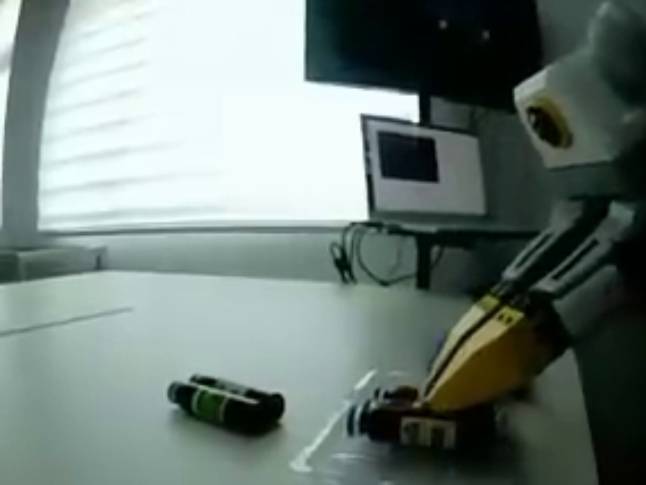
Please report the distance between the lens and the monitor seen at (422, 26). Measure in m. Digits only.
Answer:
1.142
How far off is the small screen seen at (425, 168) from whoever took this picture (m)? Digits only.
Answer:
1.157
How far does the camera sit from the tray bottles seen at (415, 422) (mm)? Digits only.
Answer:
223
